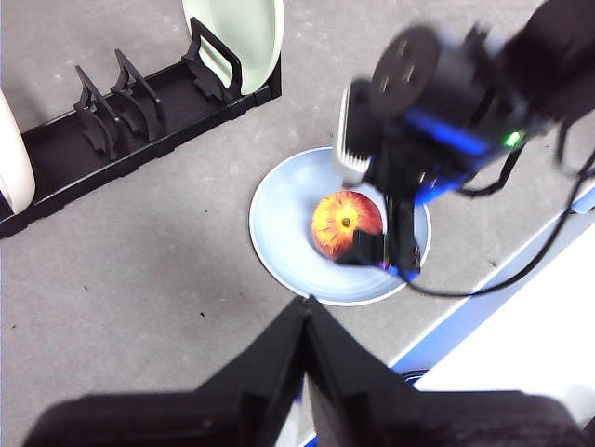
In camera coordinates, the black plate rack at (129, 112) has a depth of 21 in.
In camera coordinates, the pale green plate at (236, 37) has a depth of 21 in.
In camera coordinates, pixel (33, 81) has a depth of 22 in.
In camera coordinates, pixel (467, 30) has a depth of 26 in.
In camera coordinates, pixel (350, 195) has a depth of 17 in.
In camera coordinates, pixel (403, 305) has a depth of 17 in.
